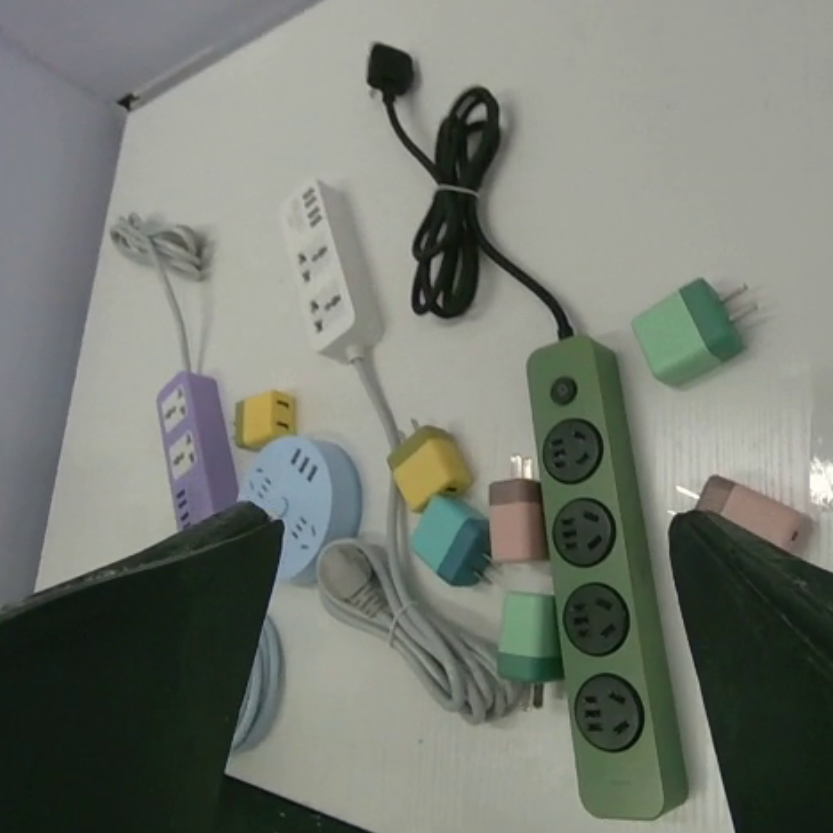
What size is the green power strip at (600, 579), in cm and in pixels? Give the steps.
Physical size ≈ 24.6 cm
Edge pixels: (563, 340), (637, 817)
Apparent size = √((637 - 563)² + (817 - 340)²) = 483 px
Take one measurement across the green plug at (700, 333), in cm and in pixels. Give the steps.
Physical size ≈ 4.3 cm
Edge pixels: (677, 292), (717, 363)
Apparent size = √((717 - 677)² + (363 - 292)²) = 81 px
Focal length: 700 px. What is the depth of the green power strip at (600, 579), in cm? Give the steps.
Depth = focal length × physical size / apparent size = 700 × 24.6 / 483 = 35.7 cm
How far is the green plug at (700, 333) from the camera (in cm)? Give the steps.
Depth = focal length × physical size / apparent size = 700 × 4.3 / 81 = 37.2 cm
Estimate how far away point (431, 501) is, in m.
0.440
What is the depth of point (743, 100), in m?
0.400
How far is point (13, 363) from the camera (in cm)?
81.1
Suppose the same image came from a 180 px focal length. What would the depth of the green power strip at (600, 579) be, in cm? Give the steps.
Depth = focal length × physical size / apparent size = 180 × 24.6 / 483 = 9.2 cm
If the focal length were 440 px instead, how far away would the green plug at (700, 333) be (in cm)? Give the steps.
Depth = focal length × physical size / apparent size = 440 × 4.3 / 81 = 23.4 cm
